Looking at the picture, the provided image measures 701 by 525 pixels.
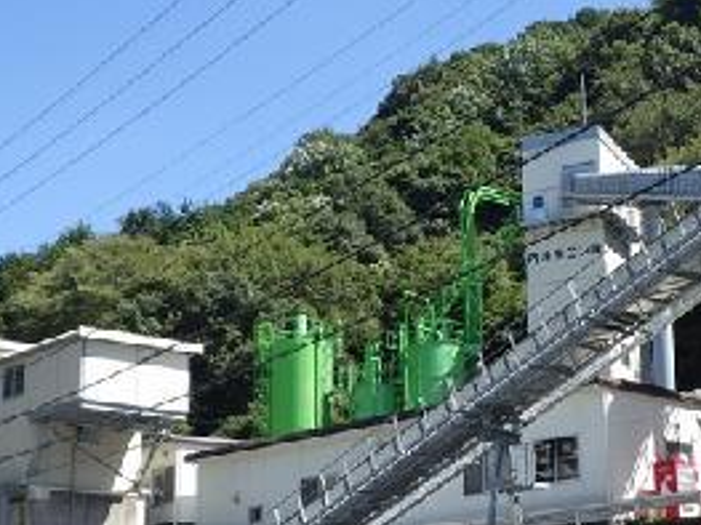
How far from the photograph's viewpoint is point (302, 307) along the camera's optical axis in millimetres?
78087

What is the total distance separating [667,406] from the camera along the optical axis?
125 feet

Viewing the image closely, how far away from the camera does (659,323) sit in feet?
95.7

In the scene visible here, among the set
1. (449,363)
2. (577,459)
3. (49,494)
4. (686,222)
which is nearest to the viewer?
(686,222)

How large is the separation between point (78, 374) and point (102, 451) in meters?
3.36

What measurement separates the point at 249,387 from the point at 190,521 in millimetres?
29280

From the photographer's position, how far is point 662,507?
33.7 meters

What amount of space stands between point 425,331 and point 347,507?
88.7 feet

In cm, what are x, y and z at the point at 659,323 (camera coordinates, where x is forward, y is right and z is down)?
(2917, 650, 128)

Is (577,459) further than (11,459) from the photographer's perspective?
No

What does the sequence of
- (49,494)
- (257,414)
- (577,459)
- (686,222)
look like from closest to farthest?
(686,222), (577,459), (49,494), (257,414)

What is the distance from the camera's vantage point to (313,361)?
63.0m

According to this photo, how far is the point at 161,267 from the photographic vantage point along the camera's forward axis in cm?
8165

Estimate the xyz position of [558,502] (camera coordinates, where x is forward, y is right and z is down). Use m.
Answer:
(37.54, 5.61, 6.49)

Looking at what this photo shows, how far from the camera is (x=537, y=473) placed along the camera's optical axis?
3844cm

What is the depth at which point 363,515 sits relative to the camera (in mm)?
33697

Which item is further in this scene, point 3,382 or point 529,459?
point 3,382

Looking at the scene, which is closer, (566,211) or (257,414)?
(566,211)

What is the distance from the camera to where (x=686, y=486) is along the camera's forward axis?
3745 centimetres

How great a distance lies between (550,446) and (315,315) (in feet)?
133

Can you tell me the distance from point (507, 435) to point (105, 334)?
781 inches

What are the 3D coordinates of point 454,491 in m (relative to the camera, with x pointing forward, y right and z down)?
(40.33, 2.99, 6.62)

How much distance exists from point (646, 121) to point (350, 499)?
168ft
